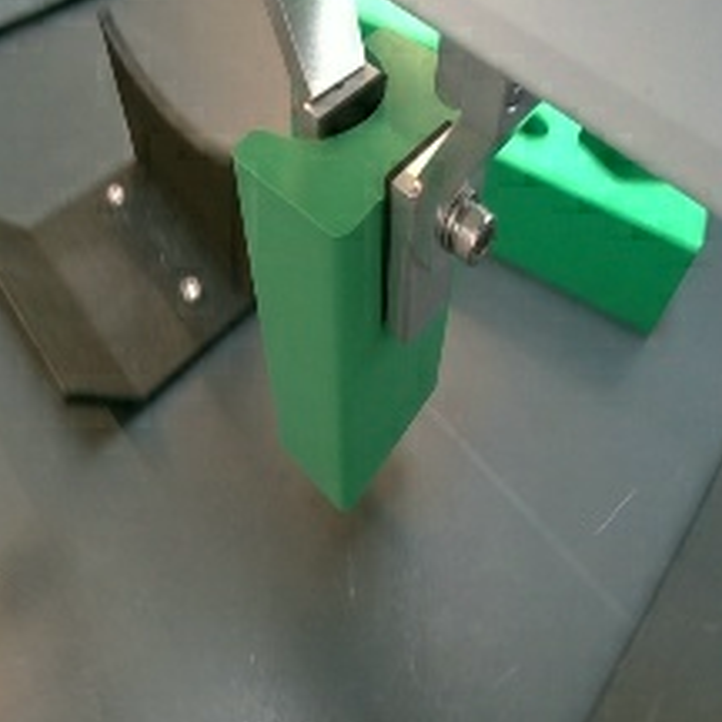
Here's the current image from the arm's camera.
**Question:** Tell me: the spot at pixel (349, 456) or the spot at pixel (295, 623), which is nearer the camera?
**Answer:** spot at pixel (349, 456)

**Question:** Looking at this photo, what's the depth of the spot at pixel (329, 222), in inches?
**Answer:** 4.9

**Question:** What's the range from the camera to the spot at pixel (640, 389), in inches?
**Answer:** 10.6

